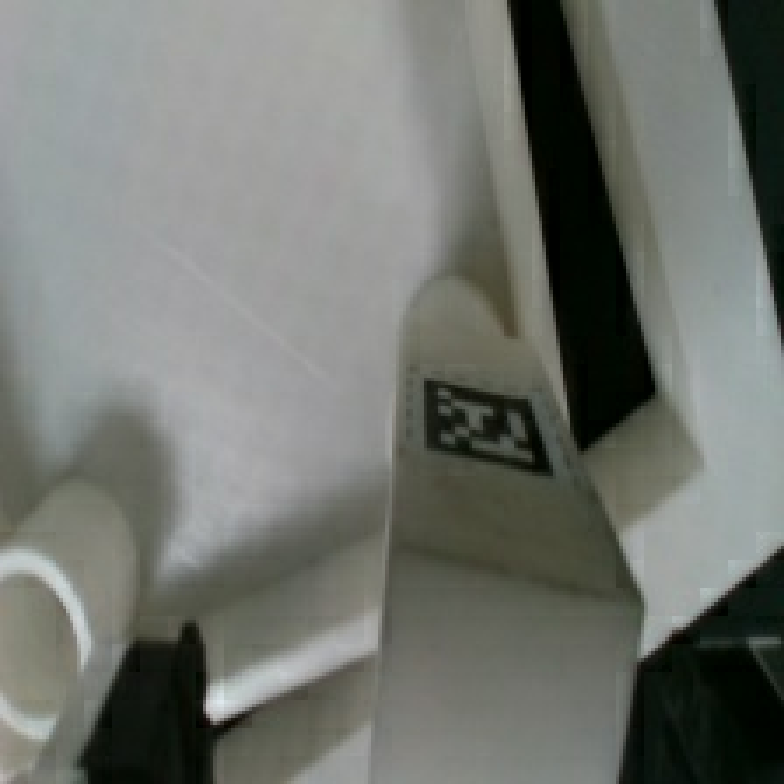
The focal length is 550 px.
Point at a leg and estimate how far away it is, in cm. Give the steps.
Pixel: (498, 526)
Opposite edges: (389, 528), (619, 546)
Apparent span = √((619 − 389)² + (546 − 528)²) = 231 px
Physical span ≈ 3.1 cm
Depth = focal length × physical span ÷ apparent span = 550 × 3.1 ÷ 231 = 7.4 cm
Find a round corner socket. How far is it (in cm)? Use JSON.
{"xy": [43, 603], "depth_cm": 15.9}
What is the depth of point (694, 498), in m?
0.13
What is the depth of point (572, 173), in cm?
14.5
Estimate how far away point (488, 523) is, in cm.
7.5
